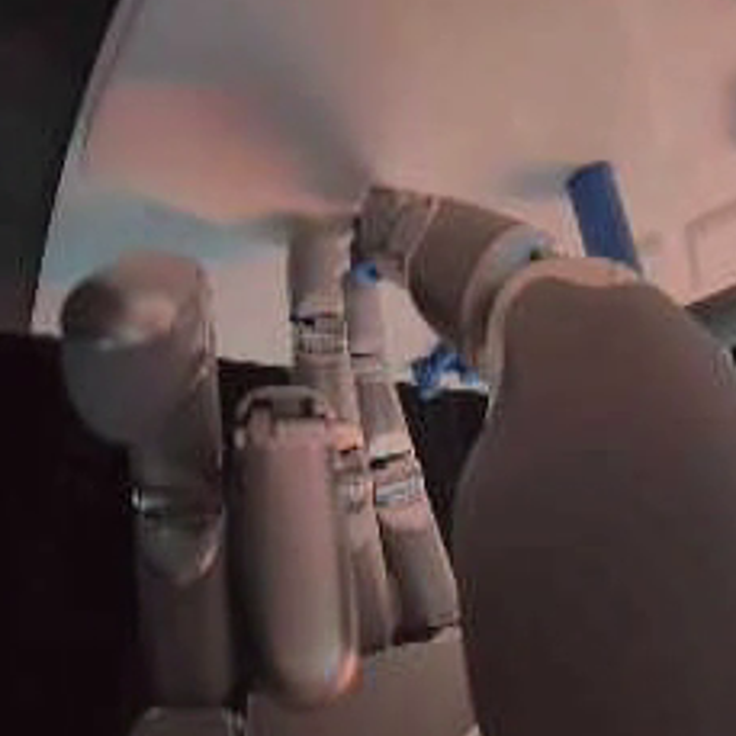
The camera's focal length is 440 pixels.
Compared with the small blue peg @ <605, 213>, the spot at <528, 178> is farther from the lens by 2.5 cm.
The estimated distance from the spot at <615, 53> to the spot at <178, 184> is 11.5 cm.
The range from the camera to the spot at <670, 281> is 22.3 cm.
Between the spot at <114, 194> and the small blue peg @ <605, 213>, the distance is 13.3 cm.
